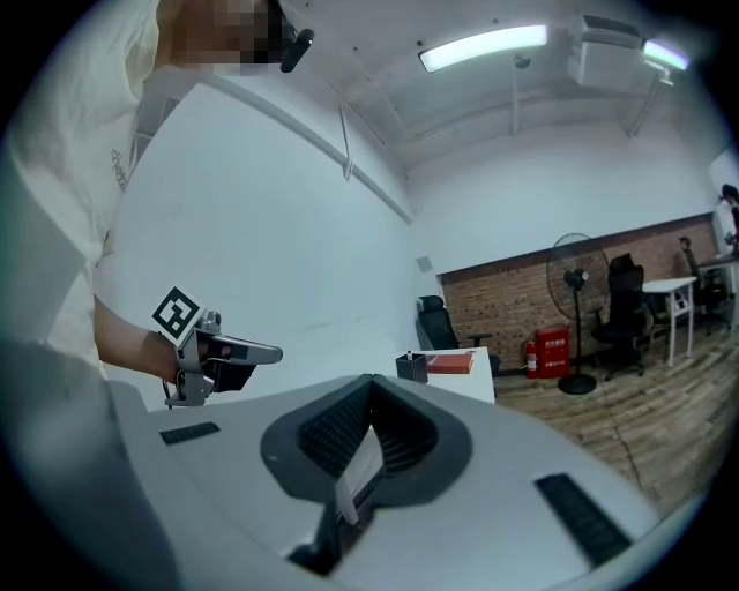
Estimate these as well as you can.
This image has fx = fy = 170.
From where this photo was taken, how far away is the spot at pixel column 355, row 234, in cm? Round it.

106 centimetres.

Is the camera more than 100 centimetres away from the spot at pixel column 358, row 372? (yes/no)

No.

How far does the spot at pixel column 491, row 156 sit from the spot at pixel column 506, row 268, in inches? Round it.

58 inches.

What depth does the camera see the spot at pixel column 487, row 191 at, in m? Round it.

1.71 metres.

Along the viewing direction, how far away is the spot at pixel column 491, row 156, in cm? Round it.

163 centimetres.

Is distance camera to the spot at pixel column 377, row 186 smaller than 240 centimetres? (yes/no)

Yes.

